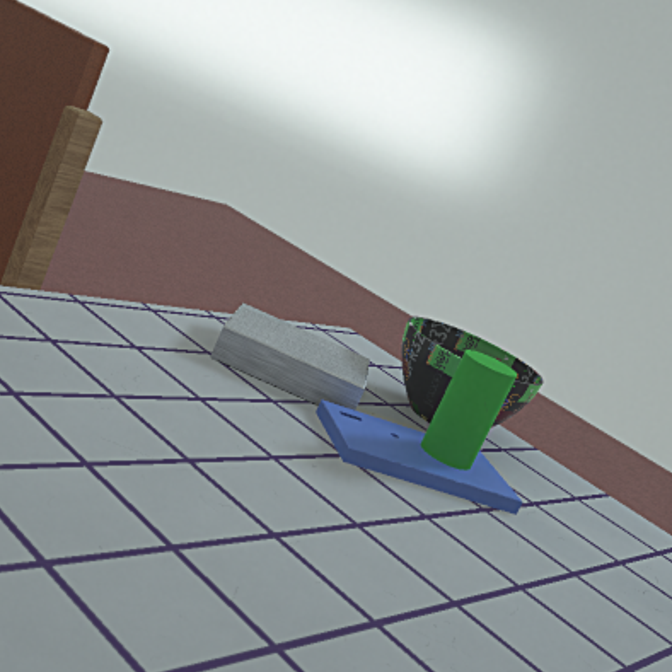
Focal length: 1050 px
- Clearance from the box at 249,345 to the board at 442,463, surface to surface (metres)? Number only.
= 0.005
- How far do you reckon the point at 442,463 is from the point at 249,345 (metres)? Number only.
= 0.128
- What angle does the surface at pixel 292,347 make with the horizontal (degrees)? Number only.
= 1
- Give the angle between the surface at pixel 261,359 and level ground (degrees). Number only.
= 90
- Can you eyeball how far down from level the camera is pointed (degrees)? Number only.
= 13
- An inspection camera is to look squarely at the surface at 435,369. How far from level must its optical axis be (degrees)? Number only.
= 16
